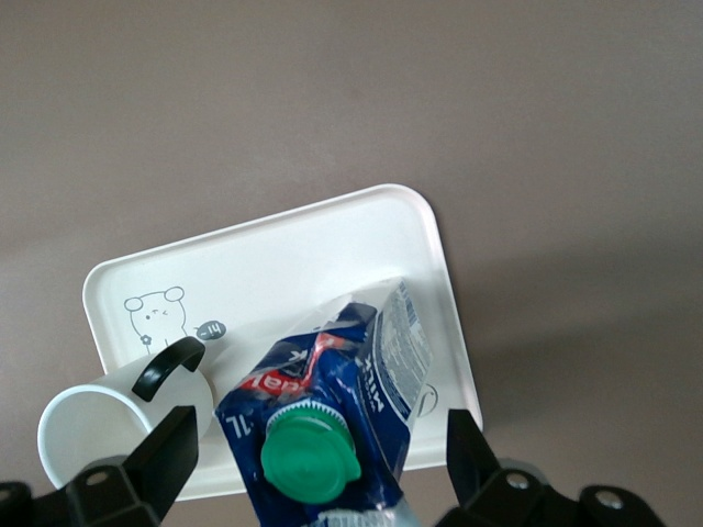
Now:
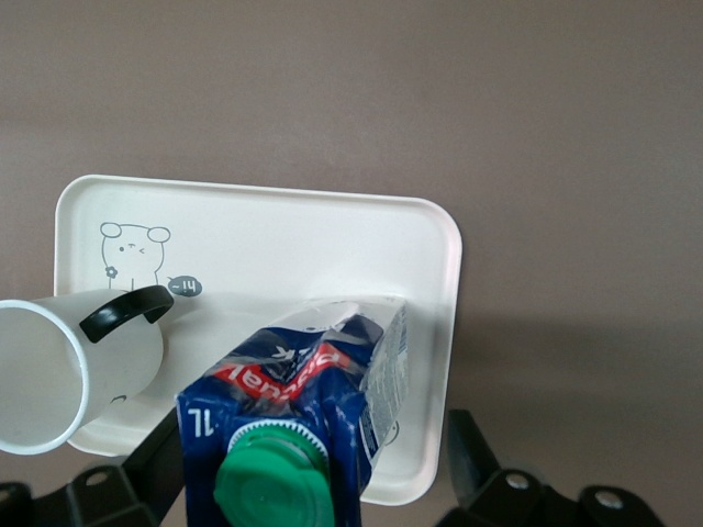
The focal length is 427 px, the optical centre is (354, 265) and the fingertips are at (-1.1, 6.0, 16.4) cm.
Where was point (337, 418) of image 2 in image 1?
[340, 386]
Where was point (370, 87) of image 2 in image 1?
[307, 103]
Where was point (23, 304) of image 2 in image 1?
[82, 388]
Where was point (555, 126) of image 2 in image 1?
[479, 78]
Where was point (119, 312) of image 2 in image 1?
[160, 369]
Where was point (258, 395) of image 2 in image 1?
[280, 392]
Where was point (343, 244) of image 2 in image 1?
[331, 247]
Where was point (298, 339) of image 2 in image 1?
[308, 340]
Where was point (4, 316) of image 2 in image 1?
[72, 401]
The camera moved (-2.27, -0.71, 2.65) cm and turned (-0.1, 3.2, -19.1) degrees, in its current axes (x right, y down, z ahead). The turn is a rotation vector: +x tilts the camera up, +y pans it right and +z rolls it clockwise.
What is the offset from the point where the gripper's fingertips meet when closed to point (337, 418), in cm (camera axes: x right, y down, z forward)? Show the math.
Match in image 1: (340, 386)
Lens distortion: small
Corrected for the turn = (340, 386) rotated by (0.1, -3.2, 19.1) degrees = (278, 371)
Shift in x = 278 - 337 = -59 px
Pixels from centre = 278 - 354 = -76 px
Depth = (focal length × move right - pixels from centre × move ahead) / shift = (427 × (-2.27) - (-76) × 2.65) / (-59) = (-969.29 - (-201.4)) / (-59) = -767.89 / (-59) = 13.0 cm
Right of the camera = (x - centre x) × depth / focal length = (337 - 354) × 13.0 / 427 = -0.5 cm
Down from the camera = (y - centre y) × depth / focal length = (418 - 265) × 13.0 / 427 = 4.7 cm
Offset = (right, down, depth) - fingertips = (-0.5, 4.7, 13.0) - (-1.1, 6.0, 16.4) = (0.6, -1.3, -3.4) cm
Between the fingers? maybe
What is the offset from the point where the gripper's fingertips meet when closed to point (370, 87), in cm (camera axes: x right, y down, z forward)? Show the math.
Match in image 1: (307, 103)
Lens distortion: small
Corrected for the turn = (307, 103) rotated by (0.1, -3.2, 19.1) degrees = (339, 91)
Shift in x = 339 - 370 = -31 px
Pixels from centre = 339 - 354 = -15 px
Depth = (focal length × move right - pixels from centre × move ahead) / shift = (427 × (-2.27) - (-15) × 2.65) / (-31) = (-969.29 - (-39.75)) / (-31) = -929.54 / (-31) = 30.0 cm
Right of the camera = (x - centre x) × depth / focal length = (370 - 354) × 30.0 / 427 = 1.1 cm
Down from the camera = (y - centre y) × depth / focal length = (87 - 265) × 30.0 / 427 = -12.5 cm
Offset = (right, down, depth) - fingertips = (1.1, -12.5, 30.0) - (-1.1, 6.0, 16.4) = (2.2, -18.5, 13.6) cm
Between the fingers? no
